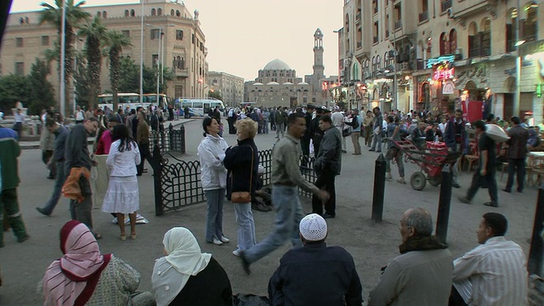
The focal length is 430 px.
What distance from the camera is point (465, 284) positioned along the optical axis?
331cm

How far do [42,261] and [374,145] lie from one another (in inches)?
577

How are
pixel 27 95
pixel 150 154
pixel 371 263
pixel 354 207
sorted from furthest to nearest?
pixel 27 95
pixel 150 154
pixel 354 207
pixel 371 263

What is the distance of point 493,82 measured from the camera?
2217 cm

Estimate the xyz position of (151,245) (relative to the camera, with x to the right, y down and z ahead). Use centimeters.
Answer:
(-175, 134, 619)

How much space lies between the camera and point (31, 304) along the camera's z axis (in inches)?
172

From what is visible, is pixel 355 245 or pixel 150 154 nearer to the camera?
pixel 355 245

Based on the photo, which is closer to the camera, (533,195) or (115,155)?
(115,155)

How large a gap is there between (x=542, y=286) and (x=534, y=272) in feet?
5.30

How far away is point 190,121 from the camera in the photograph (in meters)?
45.1

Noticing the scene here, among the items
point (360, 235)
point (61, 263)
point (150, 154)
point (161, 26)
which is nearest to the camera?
point (61, 263)

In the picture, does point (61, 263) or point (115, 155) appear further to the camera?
point (115, 155)

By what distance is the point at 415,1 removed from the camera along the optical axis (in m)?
31.8

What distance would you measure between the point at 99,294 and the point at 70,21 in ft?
109

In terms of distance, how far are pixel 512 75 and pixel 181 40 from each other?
61.6 m

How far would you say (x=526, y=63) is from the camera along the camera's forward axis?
18.9 meters

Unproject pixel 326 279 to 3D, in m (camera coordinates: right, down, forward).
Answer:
(0.37, 0.86, 2.91)

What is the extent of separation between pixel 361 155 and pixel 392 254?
10.9 m

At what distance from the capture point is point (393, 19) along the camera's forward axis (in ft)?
115

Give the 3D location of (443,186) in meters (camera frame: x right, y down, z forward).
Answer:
(2.55, 0.50, 6.36)

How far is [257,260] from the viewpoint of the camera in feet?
16.9

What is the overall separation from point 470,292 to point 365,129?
57.5 ft

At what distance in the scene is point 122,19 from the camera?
241 feet
